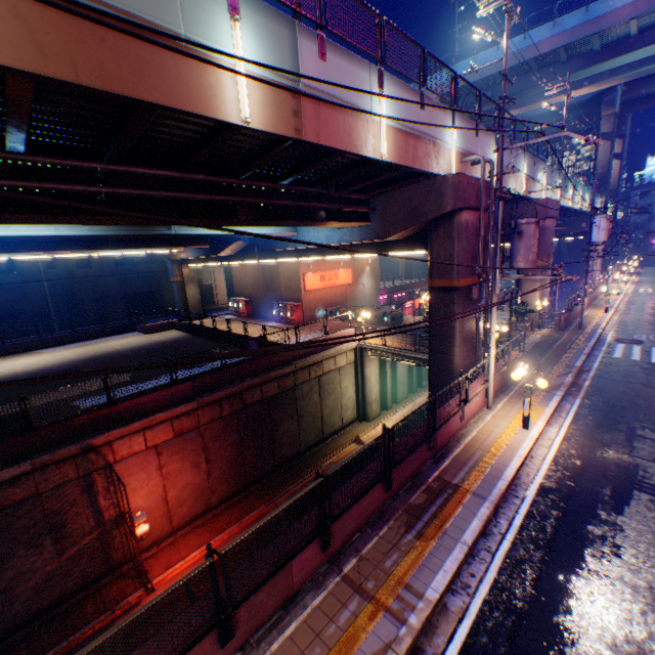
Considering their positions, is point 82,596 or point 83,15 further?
point 82,596

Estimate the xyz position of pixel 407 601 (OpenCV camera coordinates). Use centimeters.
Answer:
(153, 521, 623)

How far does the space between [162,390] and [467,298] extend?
14.3 metres

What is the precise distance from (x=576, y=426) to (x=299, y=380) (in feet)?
44.8

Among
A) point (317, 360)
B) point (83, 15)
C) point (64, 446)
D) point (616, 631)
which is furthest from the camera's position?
point (317, 360)

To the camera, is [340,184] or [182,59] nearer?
[182,59]

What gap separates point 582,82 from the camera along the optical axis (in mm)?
37531

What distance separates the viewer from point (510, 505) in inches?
338

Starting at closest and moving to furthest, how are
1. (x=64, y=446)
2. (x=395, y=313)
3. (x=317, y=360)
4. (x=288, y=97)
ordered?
(x=288, y=97), (x=64, y=446), (x=317, y=360), (x=395, y=313)

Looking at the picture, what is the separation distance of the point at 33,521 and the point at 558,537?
655 inches

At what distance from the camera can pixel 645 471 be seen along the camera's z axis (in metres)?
9.48

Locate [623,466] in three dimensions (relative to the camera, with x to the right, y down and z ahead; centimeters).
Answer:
(882, 413, 975)

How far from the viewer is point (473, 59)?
121 feet

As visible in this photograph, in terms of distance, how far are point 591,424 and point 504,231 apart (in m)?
7.77

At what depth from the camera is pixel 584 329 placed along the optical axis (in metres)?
23.6

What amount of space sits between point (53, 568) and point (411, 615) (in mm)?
14067

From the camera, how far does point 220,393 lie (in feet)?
53.6

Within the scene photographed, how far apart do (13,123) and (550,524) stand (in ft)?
46.1

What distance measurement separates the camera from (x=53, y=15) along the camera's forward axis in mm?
4758

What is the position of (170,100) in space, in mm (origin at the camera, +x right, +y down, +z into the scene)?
(-2861, -4129, 5965)

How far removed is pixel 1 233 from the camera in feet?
35.4

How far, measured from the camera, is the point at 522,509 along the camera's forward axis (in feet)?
27.7

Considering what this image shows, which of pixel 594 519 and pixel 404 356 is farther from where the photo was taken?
pixel 404 356
